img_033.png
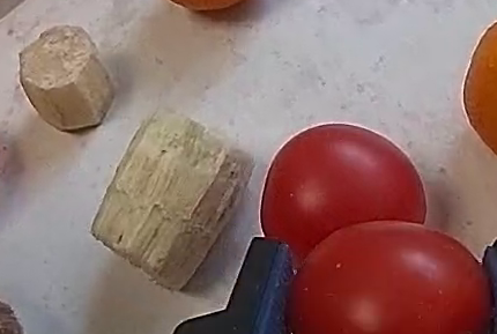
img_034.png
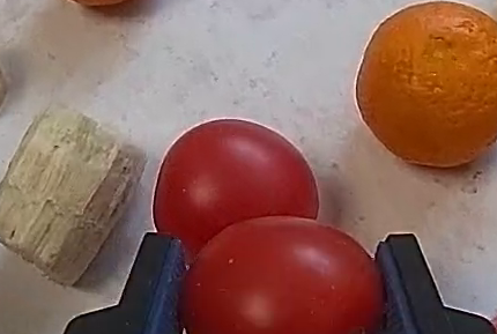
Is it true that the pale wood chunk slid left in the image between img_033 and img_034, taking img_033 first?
yes
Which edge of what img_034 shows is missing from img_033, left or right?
right
